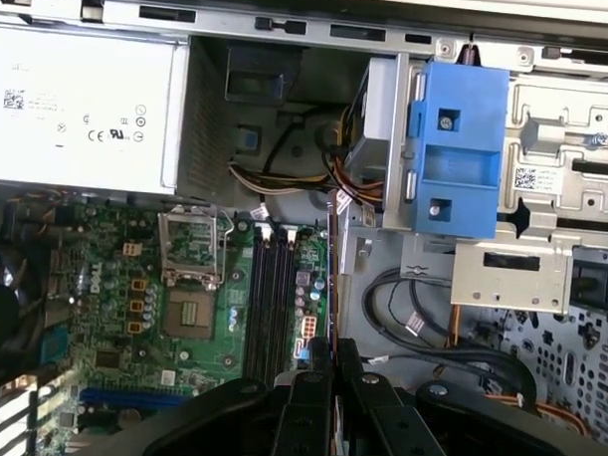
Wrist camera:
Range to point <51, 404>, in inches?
Around 13.5 inches.
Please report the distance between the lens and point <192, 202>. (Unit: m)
The depth is 0.297 metres.
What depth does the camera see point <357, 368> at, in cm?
It's about 12.9 centimetres away.
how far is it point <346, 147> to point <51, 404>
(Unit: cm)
I get 33.6 centimetres.
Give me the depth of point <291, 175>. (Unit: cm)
34.9 centimetres or so.
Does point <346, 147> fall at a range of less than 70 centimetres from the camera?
Yes
